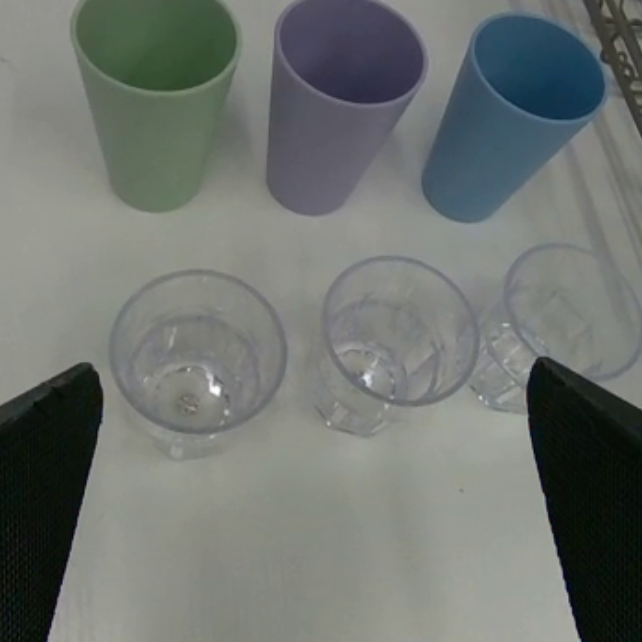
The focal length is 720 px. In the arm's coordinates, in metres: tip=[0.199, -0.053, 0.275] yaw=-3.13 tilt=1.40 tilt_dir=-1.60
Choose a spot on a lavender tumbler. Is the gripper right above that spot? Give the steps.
Lavender tumbler: at (348, 57)
Going straight down, the gripper lands at: (210, 567)
Offset right in the image ≈ 0.059 m
Offset up in the image ≈ 0.287 m
Image right, in the arm's axes = (cos(yaw), sin(yaw)) = (cos(-3.13), sin(-3.13)) = (-1.000, -0.012)
Image up, in the arm's axes = (-sin(yaw), cos(yaw)) = (0.012, -1.000)
Move = offset right × image right + offset up × image up = 0.059 × (-1.000, -0.012) + 0.287 × (0.012, -1.000) = (-0.056, -0.288) m
Goal = tip + move = (0.199, -0.053) + (-0.056, -0.288) = (0.143, -0.341) m
Distance to move = √((-0.056)² + (-0.288)²) = 0.293 m
Lined up (within 0.02 m)? 0.293 ≥ 0.02, so no
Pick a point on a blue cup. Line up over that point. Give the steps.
Blue cup: at (532, 81)
Going straight down, the gripper lands at: (210, 567)
Offset right in the image ≈ 0.183 m
Offset up in the image ≈ 0.291 m
Image right, in the arm's axes = (cos(yaw), sin(yaw)) = (cos(-3.13), sin(-3.13)) = (-1.000, -0.012)
Image up, in the arm's axes = (-sin(yaw), cos(yaw)) = (0.012, -1.000)
Move = offset right × image right + offset up × image up = 0.183 × (-1.000, -0.012) + 0.291 × (0.012, -1.000) = (-0.180, -0.293) m
Goal = tip + move = (0.199, -0.053) + (-0.180, -0.293) = (0.019, -0.346) m
Distance to move = √((-0.180)² + (-0.293)²) = 0.344 m
Already lined up (within 0.02 m)? 0.344 ≥ 0.02, so no
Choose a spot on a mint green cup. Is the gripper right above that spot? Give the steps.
Mint green cup: at (155, 39)
Going straight down, the gripper lands at: (210, 567)
Offset right in the image ≈ -0.058 m
Offset up in the image ≈ 0.277 m
Image right, in the arm's axes = (cos(yaw), sin(yaw)) = (cos(-3.13), sin(-3.13)) = (-1.000, -0.012)
Image up, in the arm's axes = (-sin(yaw), cos(yaw)) = (0.012, -1.000)
Move = offset right × image right + offset up × image up = -0.058 × (-1.000, -0.012) + 0.277 × (0.012, -1.000) = (0.061, -0.276) m
Goal = tip + move = (0.199, -0.053) + (0.061, -0.276) = (0.260, -0.329) m
Distance to move = √(0.061² + (-0.276)²) = 0.283 m
Lined up (within 0.02 m)? 0.283 ≥ 0.02, so no
